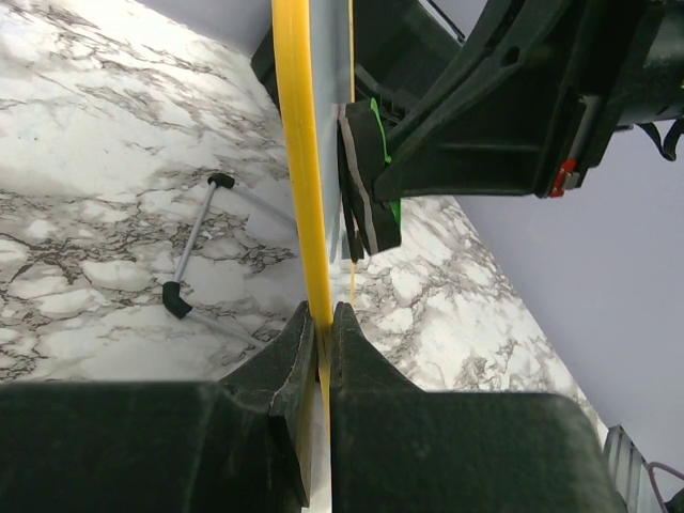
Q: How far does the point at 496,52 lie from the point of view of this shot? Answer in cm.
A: Its depth is about 17.5 cm.
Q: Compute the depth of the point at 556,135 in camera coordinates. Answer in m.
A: Around 0.185 m.
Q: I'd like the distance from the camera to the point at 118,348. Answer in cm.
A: 23.2 cm.
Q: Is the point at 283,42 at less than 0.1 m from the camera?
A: Yes.
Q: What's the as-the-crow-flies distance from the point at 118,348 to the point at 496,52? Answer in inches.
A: Estimated: 9.5 in.
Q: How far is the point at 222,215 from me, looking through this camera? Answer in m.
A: 0.353 m from the camera.
